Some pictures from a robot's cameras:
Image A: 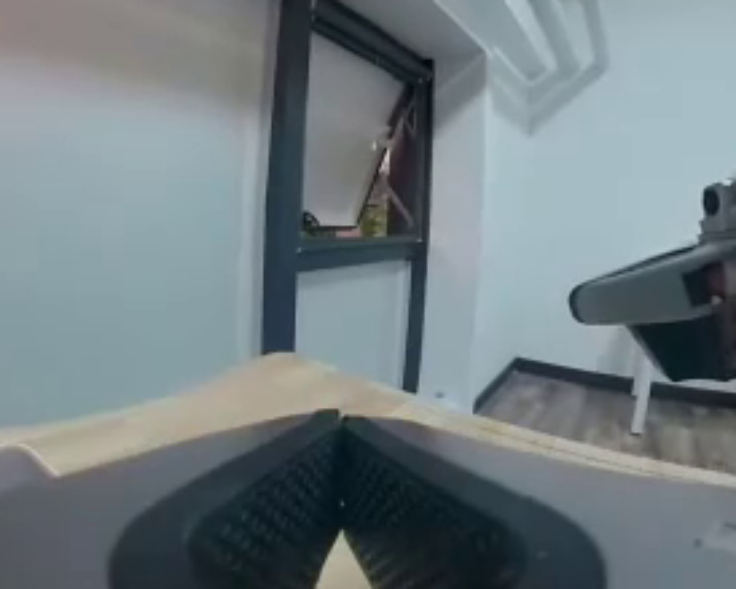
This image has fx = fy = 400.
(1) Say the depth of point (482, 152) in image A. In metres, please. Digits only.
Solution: 1.73
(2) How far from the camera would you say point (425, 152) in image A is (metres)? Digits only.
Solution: 1.86
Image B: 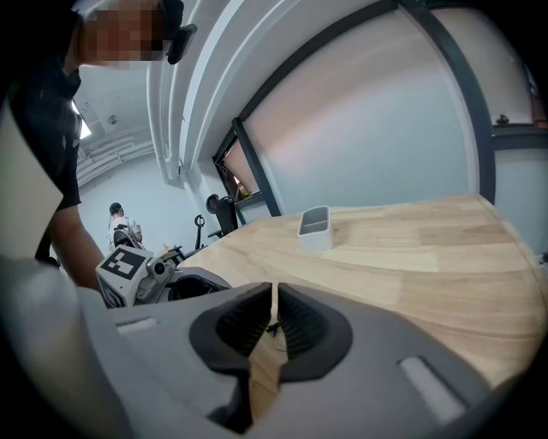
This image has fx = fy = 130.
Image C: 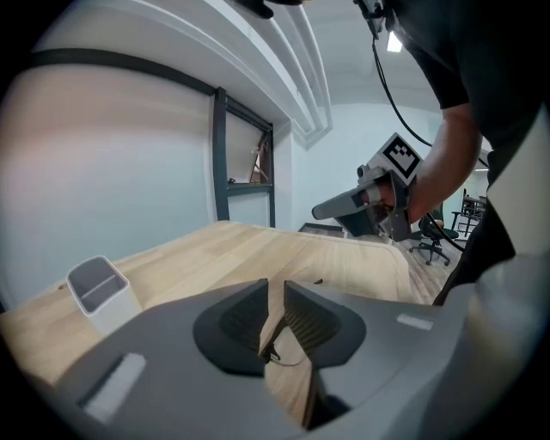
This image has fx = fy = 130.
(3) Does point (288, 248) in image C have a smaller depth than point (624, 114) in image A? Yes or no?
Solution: Yes
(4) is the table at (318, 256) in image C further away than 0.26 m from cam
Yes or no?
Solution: Yes
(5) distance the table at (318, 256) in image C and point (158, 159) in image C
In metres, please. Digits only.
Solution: 0.99
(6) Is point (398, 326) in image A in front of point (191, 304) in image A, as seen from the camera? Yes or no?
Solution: No
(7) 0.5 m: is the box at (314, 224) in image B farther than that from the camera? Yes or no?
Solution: No
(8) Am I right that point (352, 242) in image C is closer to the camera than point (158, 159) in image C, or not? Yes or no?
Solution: Yes
